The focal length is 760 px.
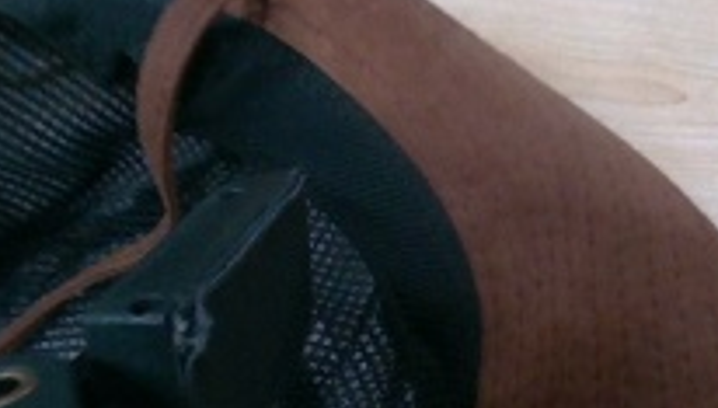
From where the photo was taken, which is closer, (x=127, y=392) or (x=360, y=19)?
(x=127, y=392)

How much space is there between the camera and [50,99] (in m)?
0.196

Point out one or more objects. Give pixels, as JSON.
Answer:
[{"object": "brim", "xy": [580, 256]}, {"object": "hat", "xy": [604, 312]}]

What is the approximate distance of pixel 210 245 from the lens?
8.2 centimetres

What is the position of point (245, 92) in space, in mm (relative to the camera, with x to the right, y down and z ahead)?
(-24, -24, 171)

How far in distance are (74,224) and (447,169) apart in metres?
0.110

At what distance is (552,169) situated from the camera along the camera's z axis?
0.524ft

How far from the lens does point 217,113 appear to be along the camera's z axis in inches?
6.88

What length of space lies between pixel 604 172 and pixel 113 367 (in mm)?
121

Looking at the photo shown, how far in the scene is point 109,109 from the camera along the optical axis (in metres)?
0.202

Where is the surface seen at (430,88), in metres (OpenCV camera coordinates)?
(0.016, -0.025, 0.165)

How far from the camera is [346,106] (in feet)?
0.533

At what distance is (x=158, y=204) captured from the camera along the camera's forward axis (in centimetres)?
21.5

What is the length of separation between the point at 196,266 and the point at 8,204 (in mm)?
147

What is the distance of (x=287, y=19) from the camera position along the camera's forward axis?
6.63 inches

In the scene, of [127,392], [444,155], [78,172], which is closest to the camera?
[127,392]

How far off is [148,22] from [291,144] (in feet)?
0.126

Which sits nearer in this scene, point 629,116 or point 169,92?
point 169,92
